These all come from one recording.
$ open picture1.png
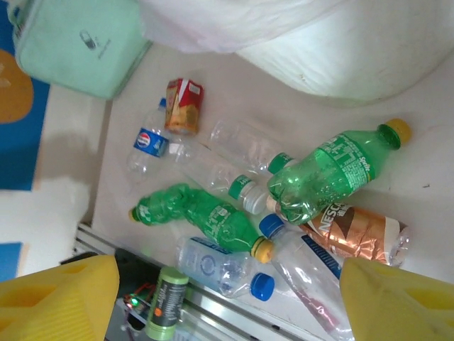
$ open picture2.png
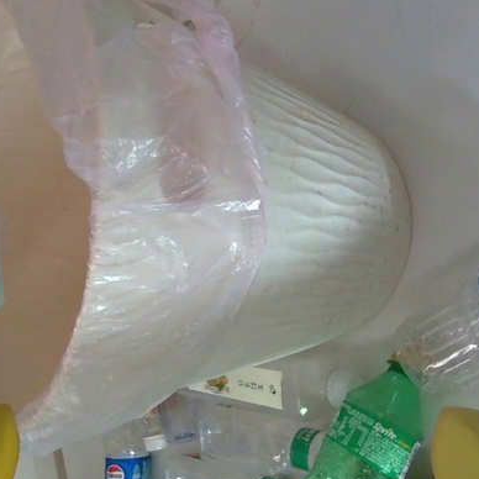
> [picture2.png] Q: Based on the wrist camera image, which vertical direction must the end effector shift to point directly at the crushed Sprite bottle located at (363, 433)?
Down
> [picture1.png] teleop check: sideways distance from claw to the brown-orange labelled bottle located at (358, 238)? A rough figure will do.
5 inches to the right
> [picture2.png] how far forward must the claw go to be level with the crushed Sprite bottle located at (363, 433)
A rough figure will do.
Approx. 7 inches
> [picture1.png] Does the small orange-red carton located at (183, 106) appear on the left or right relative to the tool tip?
Left
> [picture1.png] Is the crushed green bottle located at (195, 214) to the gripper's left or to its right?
Left
